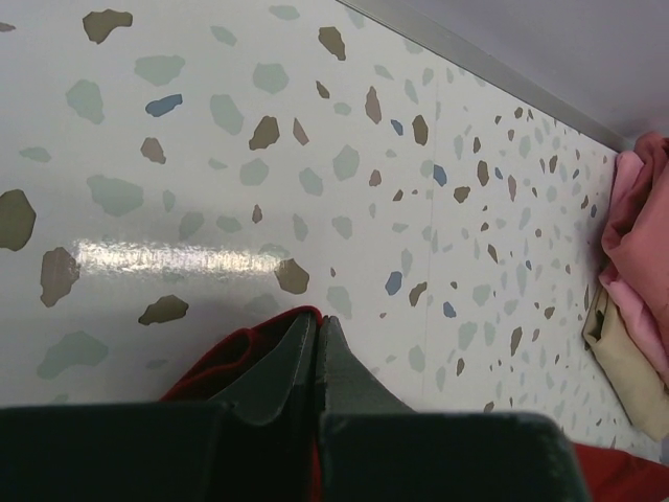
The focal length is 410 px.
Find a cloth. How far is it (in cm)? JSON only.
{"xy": [638, 384], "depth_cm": 43.2}
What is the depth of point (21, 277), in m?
0.139
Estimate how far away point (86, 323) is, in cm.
15.1
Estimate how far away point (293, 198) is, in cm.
20.5
